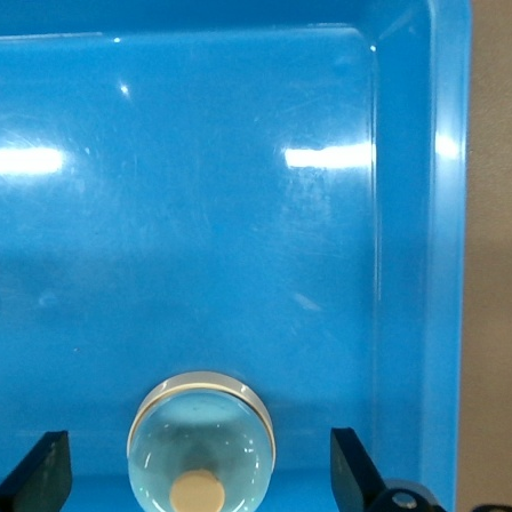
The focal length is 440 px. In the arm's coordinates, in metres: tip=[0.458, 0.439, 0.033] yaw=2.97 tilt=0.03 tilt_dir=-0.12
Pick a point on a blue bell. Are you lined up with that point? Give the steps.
Blue bell: pixel (200, 454)
Going straight down, the gripper lands at: (201, 429)
Error right in the picture ≈ 0.000 m
Error up in the picture ≈ -0.008 m
Picture right, in the arm's axes = (cos(yaw), sin(yaw)) = (cos(2.97), sin(2.97)) = (-0.985, 0.171)
Picture up, in the arm's axes = (-sin(yaw), cos(yaw)) = (-0.171, -0.985)
Move = error right × picture right + error up × picture up = 0.000 × (-0.985, 0.171) + (-0.008) × (-0.171, -0.985) = (0.001, 0.008) m
New position = tip + move = (0.458, 0.439) + (0.001, 0.008) = (0.459, 0.447) m
Distance to move = √(0.001² + 0.008²) = 0.008 m
Lined up (within 0.02 m)? 0.008 < 0.02, so yes
